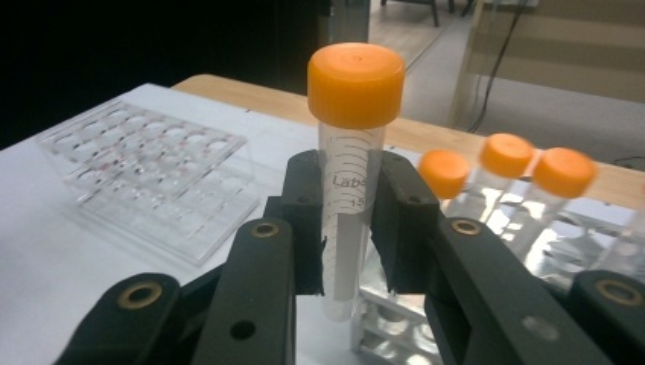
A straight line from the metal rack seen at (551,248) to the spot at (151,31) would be 54.8 in long.
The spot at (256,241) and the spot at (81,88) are 48.4 in apart.
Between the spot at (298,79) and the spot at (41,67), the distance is 35.6 in.
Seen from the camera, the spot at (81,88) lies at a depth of 39.8 in.
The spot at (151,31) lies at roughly 47.0 in from the camera.
